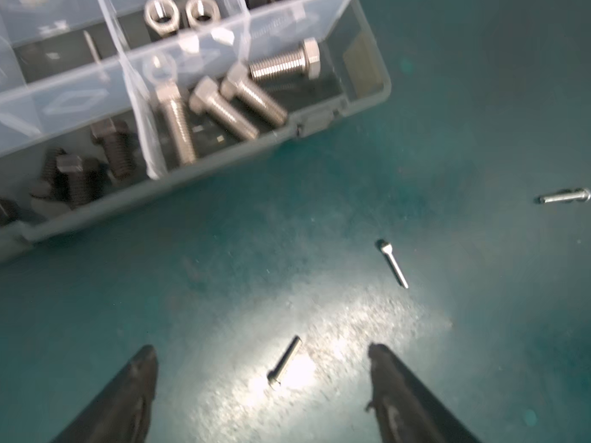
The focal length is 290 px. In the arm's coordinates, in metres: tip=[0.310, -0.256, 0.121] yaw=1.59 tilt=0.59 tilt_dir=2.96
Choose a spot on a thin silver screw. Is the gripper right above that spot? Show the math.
Thin silver screw: at (284, 362)
Going straight down, the gripper lands at: (240, 296)
Gap right in the picture ≈ 0.032 m
Gap up in the picture ≈ -0.044 m
Picture right, in the arm's axes = (cos(yaw), sin(yaw)) = (cos(1.59), sin(1.59)) = (-0.019, 1.000)
Picture up, in the arm's axes = (-sin(yaw), cos(yaw)) = (-1.000, -0.019)
Move = gap right × picture right + gap up × picture up = 0.032 × (-0.019, 1.000) + (-0.044) × (-1.000, -0.019) = (0.043, 0.033) m
Goal = tip + move = (0.310, -0.256) + (0.043, 0.033) = (0.353, -0.223) m
Distance to move = √(0.043² + 0.033²) = 0.054 m
Lined up (within 0.02 m)? 0.054 ≥ 0.02, so no
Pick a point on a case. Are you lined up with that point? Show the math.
Case: at (93, 208)
Going straight down, the gripper lands at: (240, 296)
Gap right in the picture ≈ -0.081 m
Gap up in the picture ≈ 0.056 m
Picture right, in the arm's axes = (cos(yaw), sin(yaw)) = (cos(1.59), sin(1.59)) = (-0.019, 1.000)
Picture up, in the arm's axes = (-sin(yaw), cos(yaw)) = (-1.000, -0.019)
Move = gap right × picture right + gap up × picture up = -0.081 × (-0.019, 1.000) + 0.056 × (-1.000, -0.019) = (-0.054, -0.082) m
Goal = tip + move = (0.310, -0.256) + (-0.054, -0.082) = (0.256, -0.338) m
Distance to move = √((-0.054)² + (-0.082)²) = 0.098 m
Lined up (within 0.02 m)? 0.098 ≥ 0.02, so no
